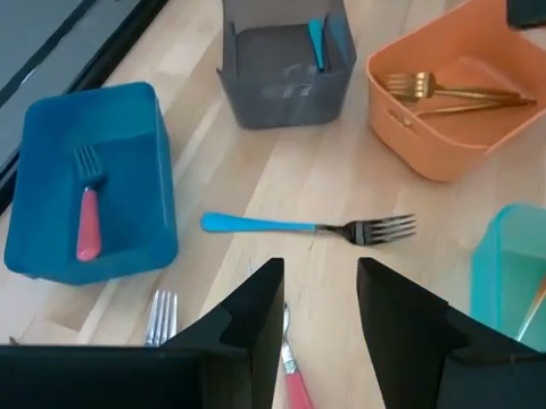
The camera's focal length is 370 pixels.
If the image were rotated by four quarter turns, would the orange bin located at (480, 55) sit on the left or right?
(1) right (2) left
(1) right
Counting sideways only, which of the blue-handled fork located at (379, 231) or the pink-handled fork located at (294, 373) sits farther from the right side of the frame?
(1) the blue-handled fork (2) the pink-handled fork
(2) the pink-handled fork
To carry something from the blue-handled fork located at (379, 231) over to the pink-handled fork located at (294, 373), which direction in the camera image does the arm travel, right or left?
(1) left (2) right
(1) left
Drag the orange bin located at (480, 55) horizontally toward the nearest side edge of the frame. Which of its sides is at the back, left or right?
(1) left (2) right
(1) left
